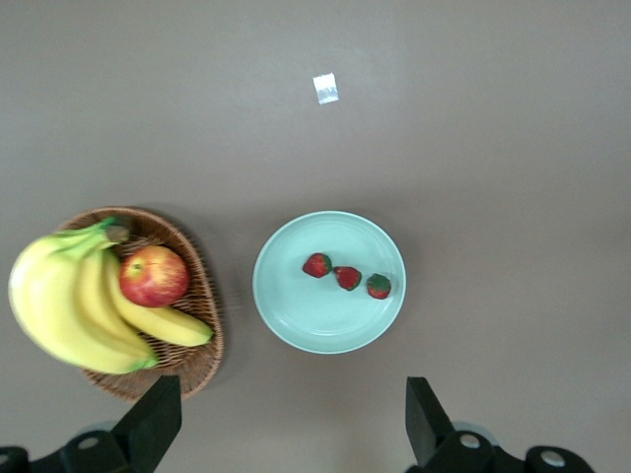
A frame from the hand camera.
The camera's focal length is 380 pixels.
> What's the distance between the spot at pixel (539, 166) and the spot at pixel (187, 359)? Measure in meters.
0.539 meters
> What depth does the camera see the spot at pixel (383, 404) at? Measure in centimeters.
57.4 centimeters
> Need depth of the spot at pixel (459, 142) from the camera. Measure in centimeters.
47.7 centimeters
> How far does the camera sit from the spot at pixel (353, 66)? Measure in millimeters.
452 millimeters
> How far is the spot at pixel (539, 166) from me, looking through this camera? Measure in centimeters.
48.7 centimeters
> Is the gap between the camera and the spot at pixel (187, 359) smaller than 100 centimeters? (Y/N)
Y
